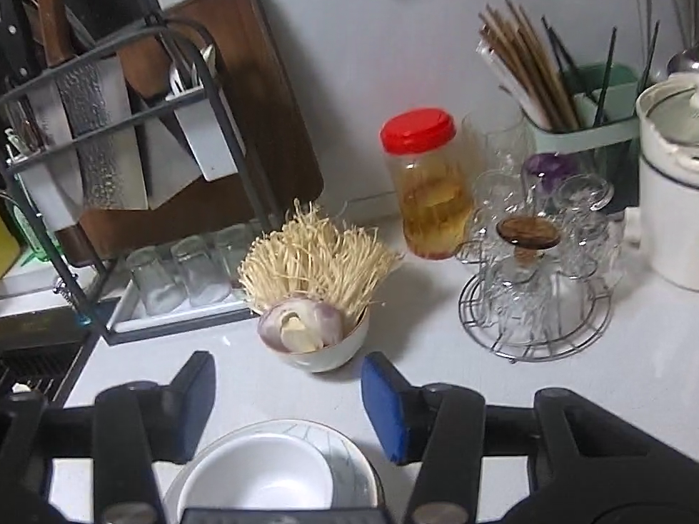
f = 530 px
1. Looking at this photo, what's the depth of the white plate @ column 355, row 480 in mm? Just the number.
375
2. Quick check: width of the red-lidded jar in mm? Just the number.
85
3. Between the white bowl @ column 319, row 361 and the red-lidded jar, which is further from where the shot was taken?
red-lidded jar
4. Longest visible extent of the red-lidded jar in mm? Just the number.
190
